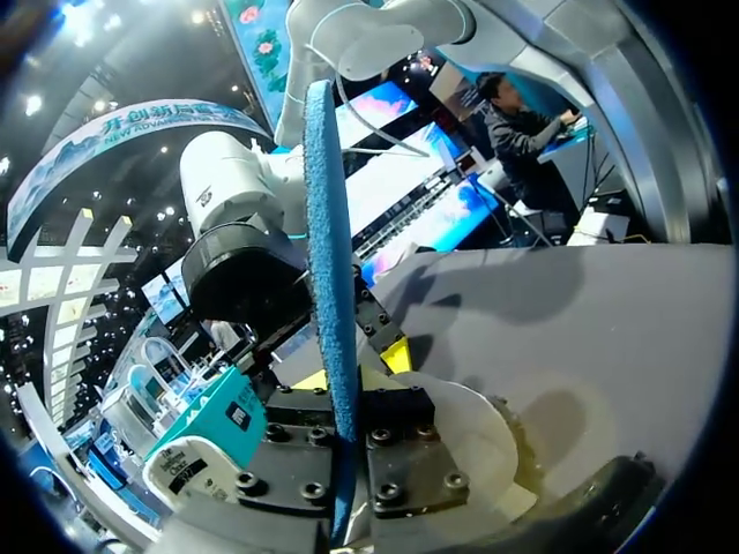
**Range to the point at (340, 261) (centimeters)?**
about 6.1 cm

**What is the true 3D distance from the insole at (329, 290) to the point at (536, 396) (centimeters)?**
about 19.4 cm

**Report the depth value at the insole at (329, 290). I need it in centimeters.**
about 6.1 cm

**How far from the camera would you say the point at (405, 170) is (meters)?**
about 2.302 m

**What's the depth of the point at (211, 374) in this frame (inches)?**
about 173.0 in

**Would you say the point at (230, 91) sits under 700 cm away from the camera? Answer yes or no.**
yes

